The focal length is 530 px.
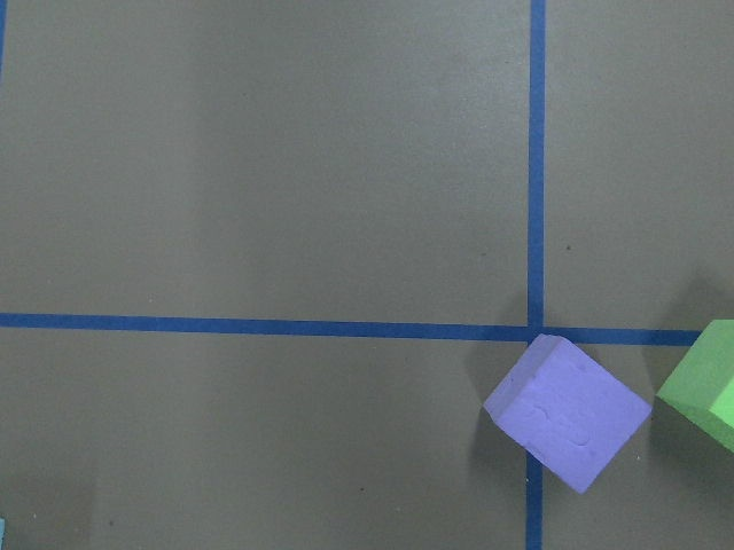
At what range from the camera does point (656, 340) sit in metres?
0.339

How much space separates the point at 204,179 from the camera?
0.374 meters

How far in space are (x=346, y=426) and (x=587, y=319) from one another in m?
0.173

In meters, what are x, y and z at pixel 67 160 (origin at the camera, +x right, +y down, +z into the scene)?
(-0.218, -0.082, 0.384)

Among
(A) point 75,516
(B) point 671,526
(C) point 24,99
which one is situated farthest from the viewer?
(C) point 24,99

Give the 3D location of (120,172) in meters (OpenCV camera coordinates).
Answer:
(-0.177, -0.072, 0.380)

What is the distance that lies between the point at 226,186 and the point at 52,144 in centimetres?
13.6

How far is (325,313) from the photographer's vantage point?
359mm

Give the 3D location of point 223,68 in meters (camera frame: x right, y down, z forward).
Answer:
(-0.103, -0.147, 0.379)

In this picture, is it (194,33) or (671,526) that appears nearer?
(671,526)

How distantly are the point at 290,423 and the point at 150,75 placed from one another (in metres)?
0.268

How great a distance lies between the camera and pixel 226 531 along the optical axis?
35.3 cm

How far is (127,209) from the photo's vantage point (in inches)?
14.84

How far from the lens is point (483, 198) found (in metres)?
0.356

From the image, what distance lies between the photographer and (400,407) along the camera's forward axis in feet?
1.147

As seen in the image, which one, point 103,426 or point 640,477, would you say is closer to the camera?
point 640,477

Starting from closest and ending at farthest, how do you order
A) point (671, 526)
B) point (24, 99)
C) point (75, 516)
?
point (671, 526)
point (75, 516)
point (24, 99)

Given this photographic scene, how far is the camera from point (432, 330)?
1.155 feet

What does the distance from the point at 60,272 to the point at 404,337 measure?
24.9 cm

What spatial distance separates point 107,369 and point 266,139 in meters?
0.196

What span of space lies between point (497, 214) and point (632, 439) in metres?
0.167

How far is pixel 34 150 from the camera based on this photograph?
38.7cm

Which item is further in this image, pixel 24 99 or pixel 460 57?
pixel 24 99
